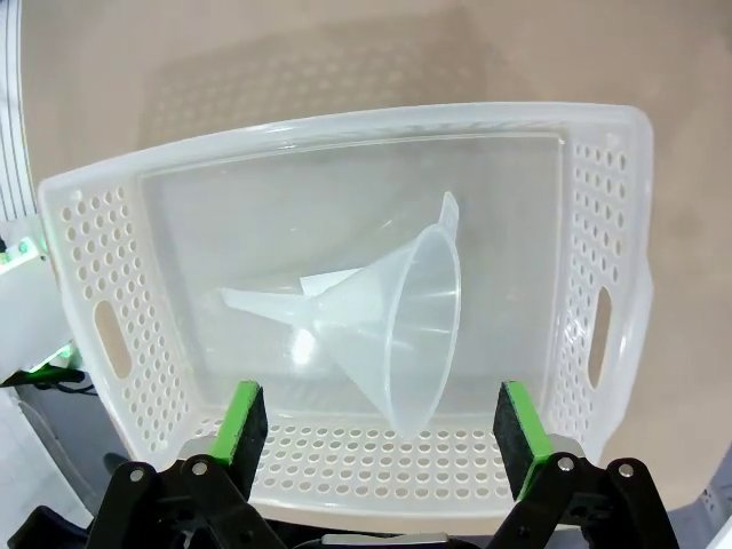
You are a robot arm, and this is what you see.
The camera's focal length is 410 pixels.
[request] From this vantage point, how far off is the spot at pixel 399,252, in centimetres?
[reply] 23.3
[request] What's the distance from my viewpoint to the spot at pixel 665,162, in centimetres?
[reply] 18.9
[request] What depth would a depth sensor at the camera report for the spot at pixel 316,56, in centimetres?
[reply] 19.8
